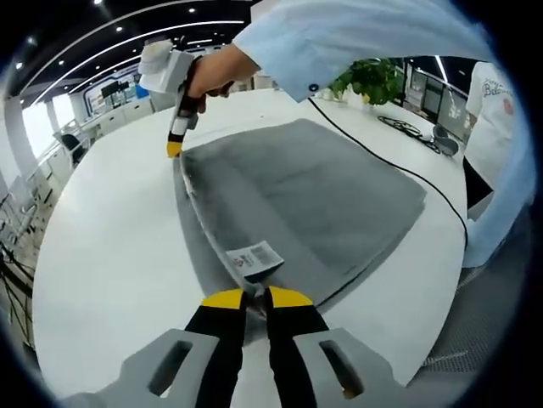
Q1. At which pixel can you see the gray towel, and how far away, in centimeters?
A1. column 314, row 195, 23.1 cm

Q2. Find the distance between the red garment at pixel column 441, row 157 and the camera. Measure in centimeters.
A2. not in this picture

